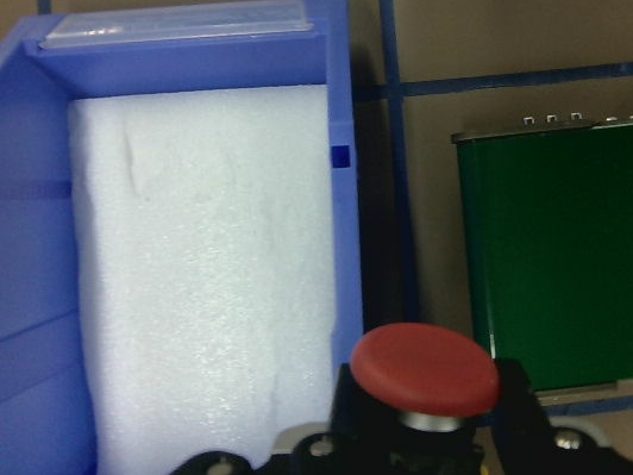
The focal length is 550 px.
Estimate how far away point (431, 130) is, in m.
0.390
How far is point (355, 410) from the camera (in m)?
0.131
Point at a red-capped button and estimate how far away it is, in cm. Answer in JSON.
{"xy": [421, 368], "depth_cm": 14.5}
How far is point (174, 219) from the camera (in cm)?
35.5
